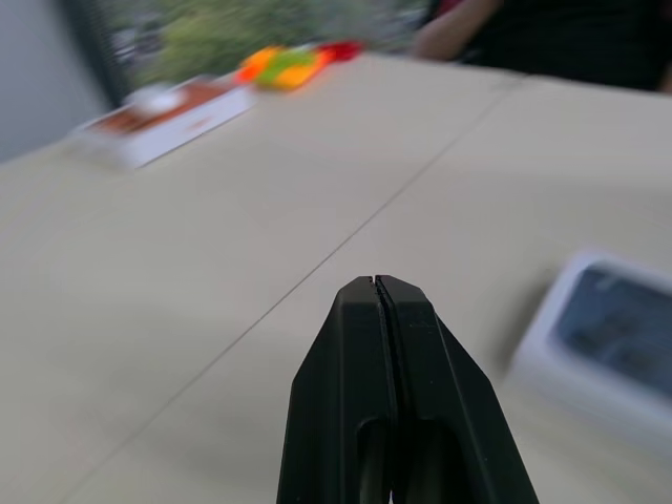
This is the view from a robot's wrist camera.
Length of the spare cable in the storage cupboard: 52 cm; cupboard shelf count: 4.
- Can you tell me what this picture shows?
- A closed black gripper points out over a pale tabletop with a white-edged box, some brightly coloured items and a white object with a dark inside, while a person in dark clothing is partly visible at the far side.
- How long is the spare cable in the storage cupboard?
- 52 cm
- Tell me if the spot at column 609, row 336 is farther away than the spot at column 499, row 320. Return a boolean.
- false
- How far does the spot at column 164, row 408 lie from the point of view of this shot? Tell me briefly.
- Roughly 0.20 metres from the viewpoint.
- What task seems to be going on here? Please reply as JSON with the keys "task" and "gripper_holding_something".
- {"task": "unclear; the closed gripper is held over a table with a few items on it", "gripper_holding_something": false}
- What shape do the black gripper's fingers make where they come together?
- A tapered wedge with a blunt tip
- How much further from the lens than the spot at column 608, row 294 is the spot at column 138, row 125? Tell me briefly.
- About 0.19 metres.
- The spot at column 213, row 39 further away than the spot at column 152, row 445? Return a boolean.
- true
